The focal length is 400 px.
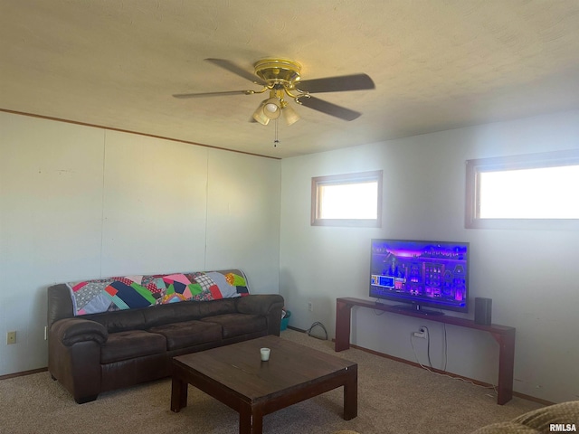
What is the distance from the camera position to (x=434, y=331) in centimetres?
414

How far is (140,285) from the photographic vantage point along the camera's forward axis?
14.1ft

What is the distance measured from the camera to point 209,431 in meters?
2.80

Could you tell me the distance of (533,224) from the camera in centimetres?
349

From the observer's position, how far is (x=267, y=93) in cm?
308

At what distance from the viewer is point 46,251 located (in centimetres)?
390

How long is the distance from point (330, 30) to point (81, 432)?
9.92 ft

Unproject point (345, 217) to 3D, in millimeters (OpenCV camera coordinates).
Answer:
(725, 6, 5191)

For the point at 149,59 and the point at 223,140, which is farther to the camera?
the point at 223,140

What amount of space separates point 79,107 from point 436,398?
4021mm

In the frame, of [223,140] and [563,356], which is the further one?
[223,140]

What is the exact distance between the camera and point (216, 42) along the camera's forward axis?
2.19m

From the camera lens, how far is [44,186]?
3.90 m

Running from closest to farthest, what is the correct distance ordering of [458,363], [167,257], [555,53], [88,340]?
[555,53]
[88,340]
[458,363]
[167,257]

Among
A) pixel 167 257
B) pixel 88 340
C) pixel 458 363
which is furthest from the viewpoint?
pixel 167 257

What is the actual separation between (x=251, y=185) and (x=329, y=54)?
3474mm

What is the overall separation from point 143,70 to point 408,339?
12.0 ft

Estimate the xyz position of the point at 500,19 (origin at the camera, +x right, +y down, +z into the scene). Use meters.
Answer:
(1.00, -0.94, 1.89)

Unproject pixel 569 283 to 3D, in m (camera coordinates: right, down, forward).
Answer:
(2.31, 0.55, 3.29)

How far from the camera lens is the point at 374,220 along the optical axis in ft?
15.7

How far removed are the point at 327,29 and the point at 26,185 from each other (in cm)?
329

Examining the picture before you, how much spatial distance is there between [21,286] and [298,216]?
11.1ft
